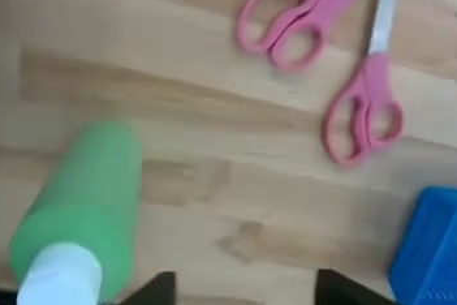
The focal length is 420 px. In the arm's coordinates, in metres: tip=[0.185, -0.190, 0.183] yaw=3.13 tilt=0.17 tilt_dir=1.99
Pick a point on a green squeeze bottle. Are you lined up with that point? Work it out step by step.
Green squeeze bottle: pixel (77, 223)
Going straight down, the gripper lands at: (202, 98)
Offset right in the image: about -0.058 m
Offset up in the image: about -0.014 m
Image right, in the arm's axes = (cos(yaw), sin(yaw)) = (cos(3.13), sin(3.13)) = (-1.000, 0.012)
Image up, in the arm's axes = (-sin(yaw), cos(yaw)) = (-0.012, -1.000)
Move = offset right * image right + offset up * image up = -0.058 * (-1.000, 0.012) + (-0.014) * (-0.012, -1.000) = (0.058, 0.013) m
Goal = tip + move = (0.185, -0.190) + (0.058, 0.013) = (0.243, -0.177) m
Length of the move = sqrt(0.058^2 + 0.013^2) = 0.059 m
Lined up (within 0.02 m)? 0.059 >= 0.02, so no
